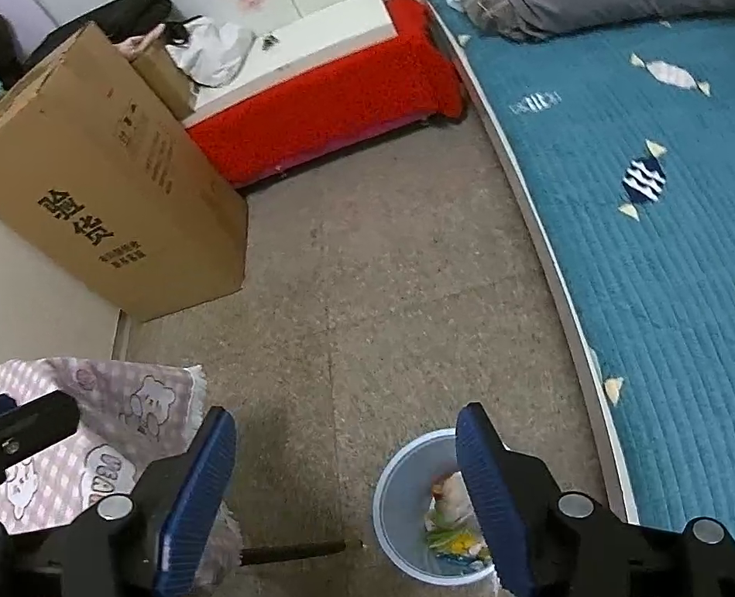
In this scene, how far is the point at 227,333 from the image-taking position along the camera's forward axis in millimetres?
1334

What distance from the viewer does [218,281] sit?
1.359 m

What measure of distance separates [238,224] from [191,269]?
0.799ft

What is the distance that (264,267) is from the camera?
1407 mm

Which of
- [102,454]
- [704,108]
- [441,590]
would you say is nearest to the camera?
[102,454]

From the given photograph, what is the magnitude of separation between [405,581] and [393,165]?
1.140 meters

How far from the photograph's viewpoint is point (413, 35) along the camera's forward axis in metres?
1.159

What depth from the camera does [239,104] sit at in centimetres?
126.4

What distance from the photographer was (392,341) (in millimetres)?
1137

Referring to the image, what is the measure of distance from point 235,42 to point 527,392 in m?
1.275

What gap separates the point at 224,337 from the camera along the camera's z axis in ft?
4.360

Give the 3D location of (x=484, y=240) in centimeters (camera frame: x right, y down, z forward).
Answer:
(29.7, -14.7, 118.3)

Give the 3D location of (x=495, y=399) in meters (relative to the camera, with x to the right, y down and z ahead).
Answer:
(0.273, 0.214, 0.980)

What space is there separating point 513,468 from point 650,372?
1.670 feet

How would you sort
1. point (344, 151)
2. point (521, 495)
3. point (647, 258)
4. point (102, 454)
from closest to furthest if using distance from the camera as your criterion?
point (521, 495) < point (102, 454) < point (647, 258) < point (344, 151)

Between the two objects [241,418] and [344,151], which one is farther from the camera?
[344,151]

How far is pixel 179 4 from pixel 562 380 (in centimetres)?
155.3

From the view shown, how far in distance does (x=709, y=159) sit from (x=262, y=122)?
115.2 centimetres

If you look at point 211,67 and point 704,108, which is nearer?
point 704,108

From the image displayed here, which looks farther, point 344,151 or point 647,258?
point 344,151

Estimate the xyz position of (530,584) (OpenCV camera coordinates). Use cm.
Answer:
(2.7, 4.6, 6.4)

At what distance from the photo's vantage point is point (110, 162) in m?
0.951

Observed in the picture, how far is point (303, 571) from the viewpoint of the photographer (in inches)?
36.33
